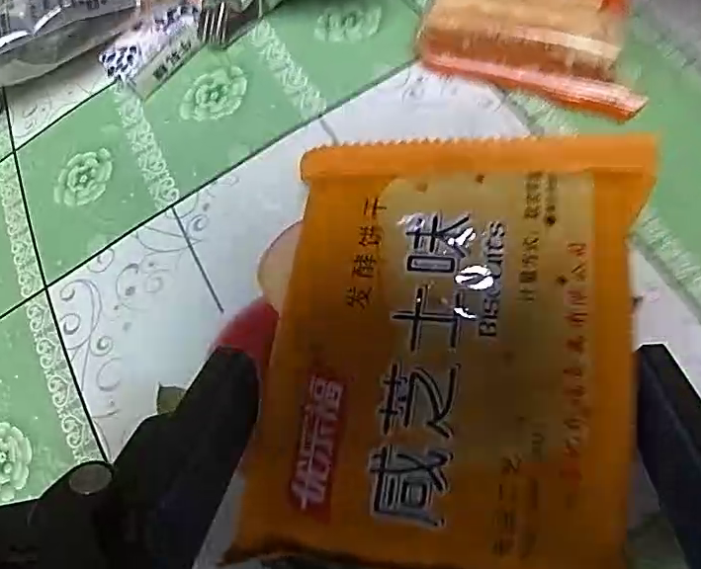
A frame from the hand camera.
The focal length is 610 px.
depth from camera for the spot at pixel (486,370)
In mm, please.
100

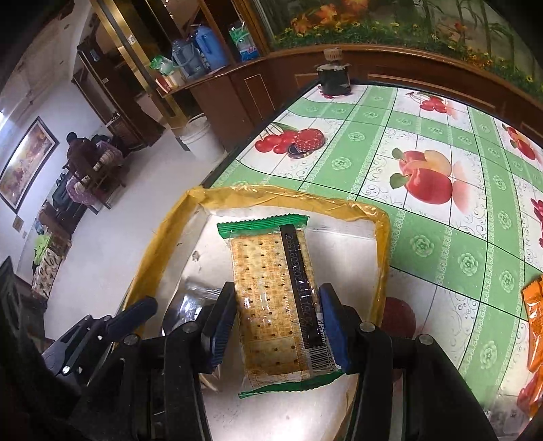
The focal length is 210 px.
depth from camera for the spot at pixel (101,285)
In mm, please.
1455

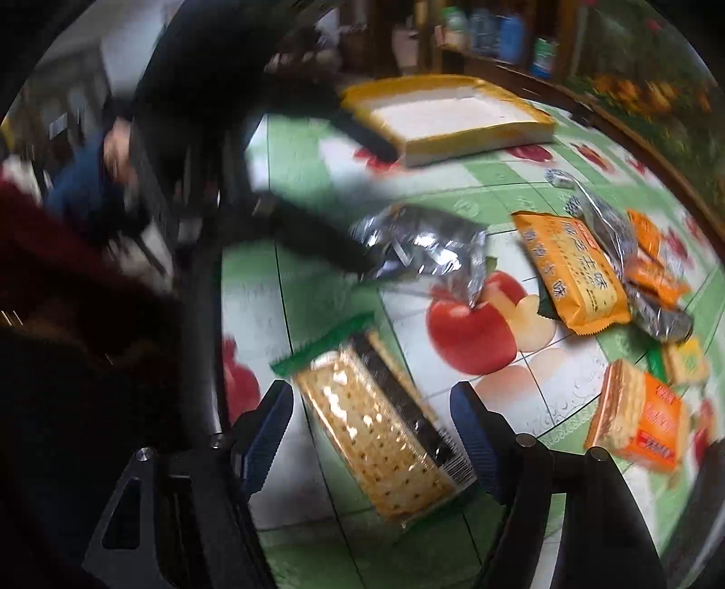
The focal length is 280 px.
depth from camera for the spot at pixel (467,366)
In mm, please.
148

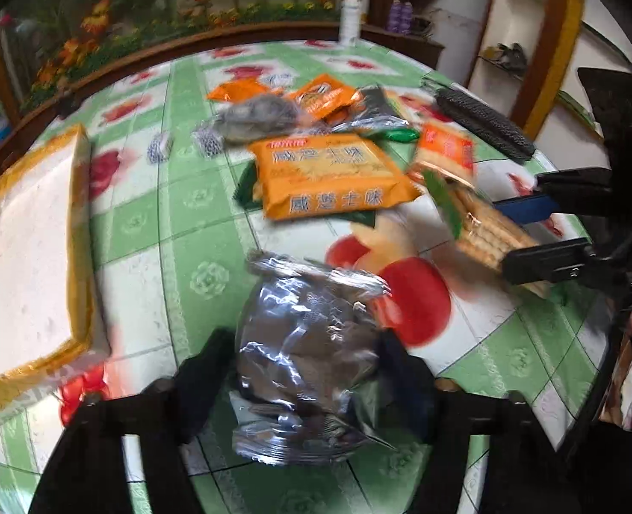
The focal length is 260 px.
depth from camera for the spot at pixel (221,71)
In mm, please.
344

